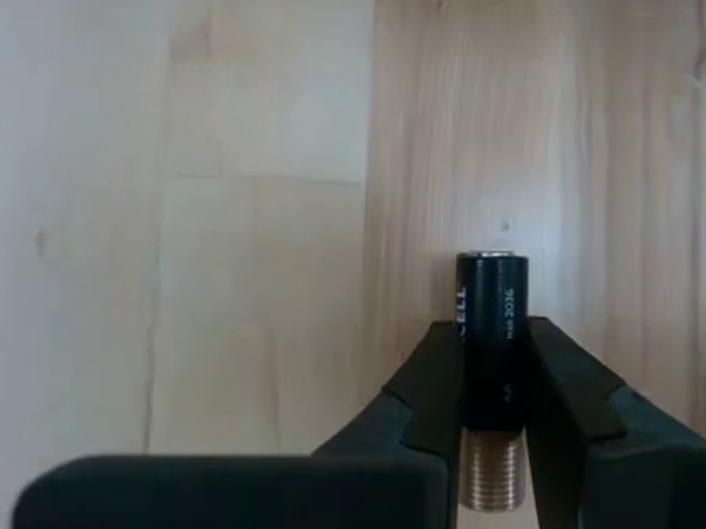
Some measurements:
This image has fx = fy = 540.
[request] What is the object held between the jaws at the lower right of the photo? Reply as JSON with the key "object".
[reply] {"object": "AA battery"}
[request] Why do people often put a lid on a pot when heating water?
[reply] A lid keeps heat in, so the water boils sooner.
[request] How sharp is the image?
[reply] Rather soft and slightly blurry
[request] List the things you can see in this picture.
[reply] Battery, black gripper jaws, wooden surface
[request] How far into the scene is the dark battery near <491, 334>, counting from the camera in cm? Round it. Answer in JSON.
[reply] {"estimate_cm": 9}
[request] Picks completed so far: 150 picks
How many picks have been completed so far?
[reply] So far, 150 picks have been completed.
